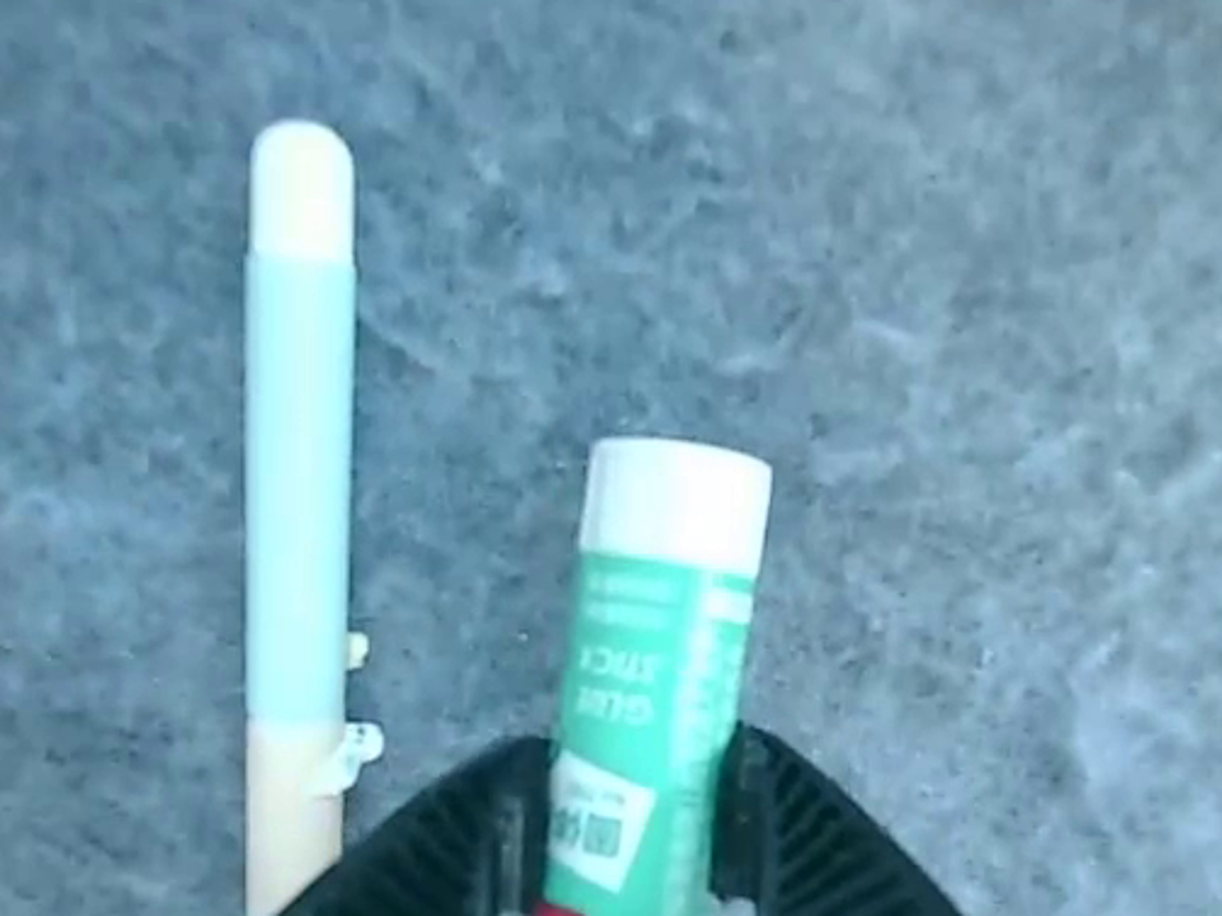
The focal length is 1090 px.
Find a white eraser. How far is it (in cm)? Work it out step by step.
Pixel: (300, 164)
Opposite edges: (302, 122), (302, 258)
Size in the image = 258 - 122 = 136 px
Real size ≈ 1.5 cm
Depth = focal length · real size / size in the image = 1090 · 1.5 / 136 = 12.0 cm
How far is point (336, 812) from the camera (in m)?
0.147
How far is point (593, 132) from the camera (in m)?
0.128
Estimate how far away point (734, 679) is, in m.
0.122
